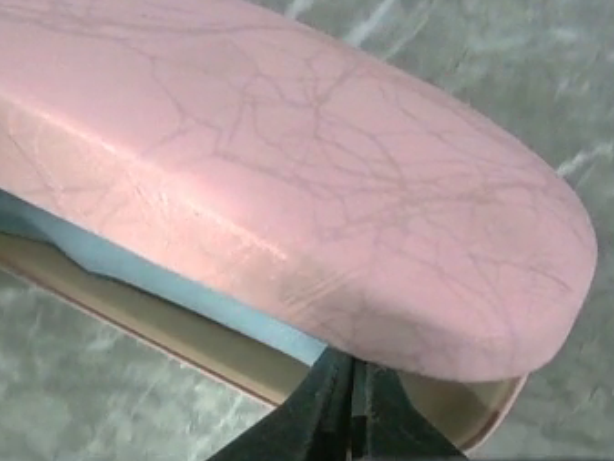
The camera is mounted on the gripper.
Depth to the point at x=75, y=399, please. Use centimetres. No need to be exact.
19 cm
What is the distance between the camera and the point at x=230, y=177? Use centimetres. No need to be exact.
10 cm
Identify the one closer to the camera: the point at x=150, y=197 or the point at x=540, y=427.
The point at x=150, y=197
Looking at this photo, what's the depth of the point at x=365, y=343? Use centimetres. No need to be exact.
10 cm
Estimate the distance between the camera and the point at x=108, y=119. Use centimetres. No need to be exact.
9 cm
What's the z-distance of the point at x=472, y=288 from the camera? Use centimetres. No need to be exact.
10 cm
